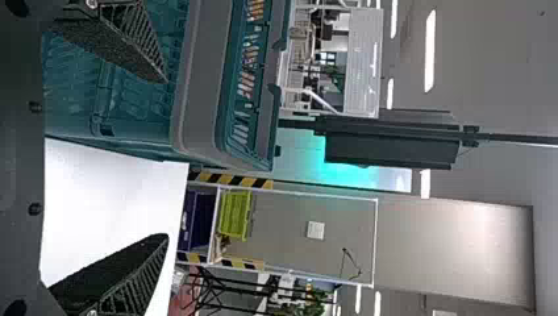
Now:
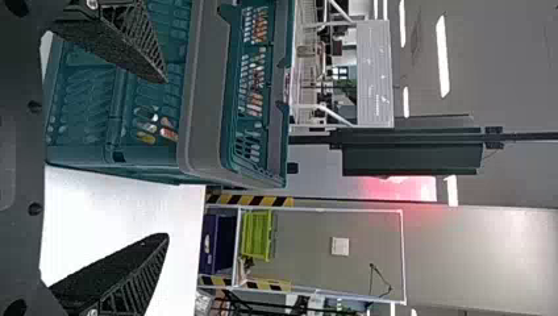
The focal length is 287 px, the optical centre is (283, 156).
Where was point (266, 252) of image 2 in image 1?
[243, 231]
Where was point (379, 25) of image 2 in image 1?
[373, 14]
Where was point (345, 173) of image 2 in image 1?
[328, 159]
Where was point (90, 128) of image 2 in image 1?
[75, 97]
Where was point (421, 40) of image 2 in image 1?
[411, 33]
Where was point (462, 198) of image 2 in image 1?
[433, 190]
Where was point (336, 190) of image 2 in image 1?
[315, 175]
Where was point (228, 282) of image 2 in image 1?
[203, 259]
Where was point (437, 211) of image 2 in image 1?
[410, 202]
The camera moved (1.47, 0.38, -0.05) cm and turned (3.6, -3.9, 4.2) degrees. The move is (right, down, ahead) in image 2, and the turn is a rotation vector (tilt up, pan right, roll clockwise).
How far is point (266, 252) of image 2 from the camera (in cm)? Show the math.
In image 1: (243, 231)
Lens distortion: small
Corrected for the turn = (243, 231) rotated by (-3.6, 3.9, -4.2) degrees = (268, 252)
Shift in x = 268 - 266 = 2 px, too small to triangulate
Depth ≈ 192.8 cm
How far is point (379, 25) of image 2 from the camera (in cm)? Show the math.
In image 1: (373, 14)
Lens distortion: small
Corrected for the turn = (373, 14) rotated by (-3.6, 3.9, -4.2) degrees = (382, 26)
Shift in x = 382 - 379 = 3 px, too small to triangulate
Depth ≈ 171.1 cm
